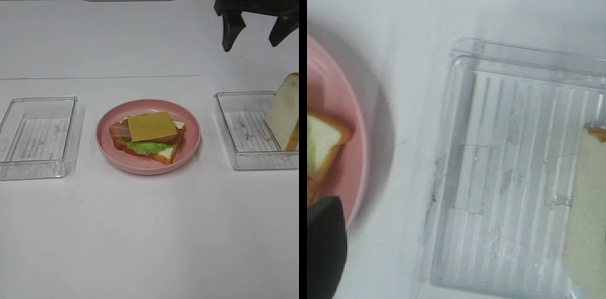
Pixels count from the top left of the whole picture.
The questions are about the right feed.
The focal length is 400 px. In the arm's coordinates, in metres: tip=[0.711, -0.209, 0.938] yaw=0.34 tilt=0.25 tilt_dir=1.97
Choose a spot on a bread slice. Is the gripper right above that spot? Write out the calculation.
Bread slice: at (597, 208)
Going straight down, the gripper lands at: (468, 126)
Gap right in the image ≈ 0.084 m
Gap up in the image ≈ -0.045 m
Image right, in the arm's axes = (cos(yaw), sin(yaw)) = (cos(0.34), sin(0.34)) = (0.943, 0.333)
Image up, in the arm's axes = (-sin(yaw), cos(yaw)) = (-0.333, 0.943)
Move = gap right × image right + gap up × image up = 0.084 × (0.943, 0.333) + (-0.045) × (-0.333, 0.943) = (0.094, -0.014) m
Target = tip + move = (0.711, -0.209) + (0.094, -0.014) = (0.805, -0.223) m
Length of the move = √(0.094² + (-0.014)²) = 0.095 m
Lined up (within 0.02 m)? 0.095 ≥ 0.02, so no
